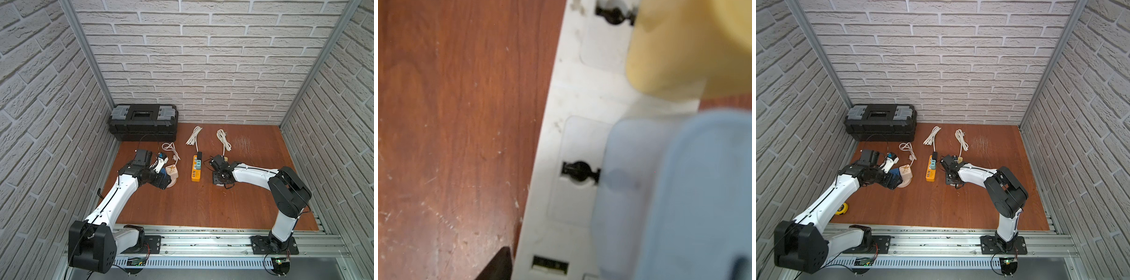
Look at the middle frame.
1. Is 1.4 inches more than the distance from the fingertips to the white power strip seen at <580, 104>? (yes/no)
No
